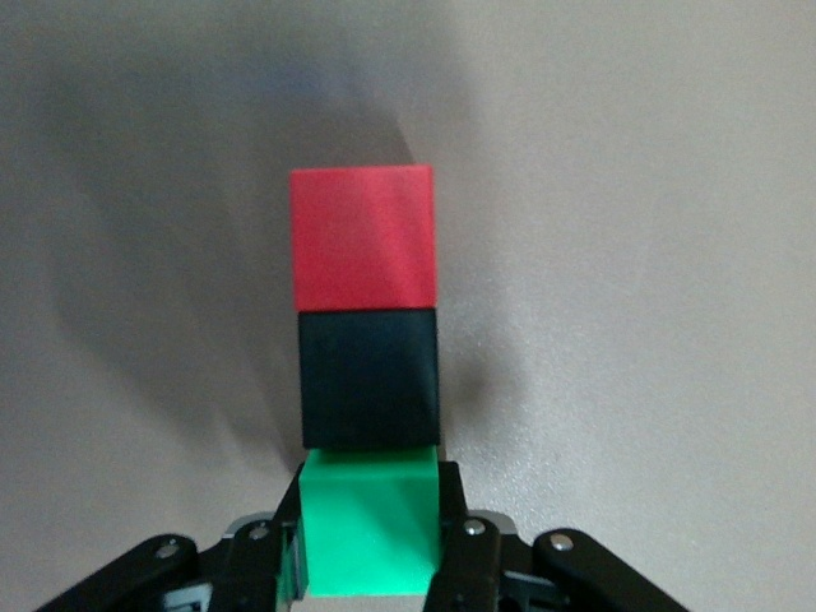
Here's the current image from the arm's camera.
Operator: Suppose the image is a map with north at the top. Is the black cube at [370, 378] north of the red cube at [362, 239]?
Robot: No
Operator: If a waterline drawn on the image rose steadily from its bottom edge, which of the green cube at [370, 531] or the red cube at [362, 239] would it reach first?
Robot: The green cube
